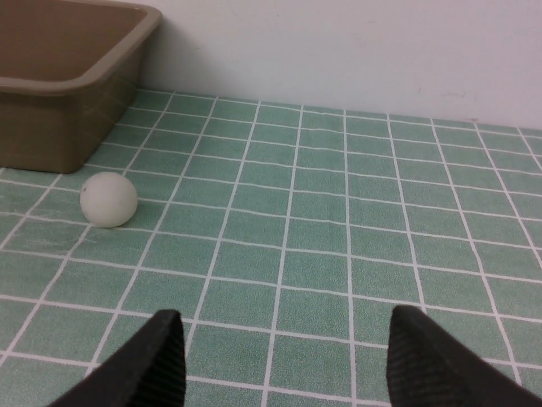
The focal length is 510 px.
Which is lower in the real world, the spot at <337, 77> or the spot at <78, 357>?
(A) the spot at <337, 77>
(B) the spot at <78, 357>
(B) the spot at <78, 357>
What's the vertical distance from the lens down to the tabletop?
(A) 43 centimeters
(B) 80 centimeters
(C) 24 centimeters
(C) 24 centimeters
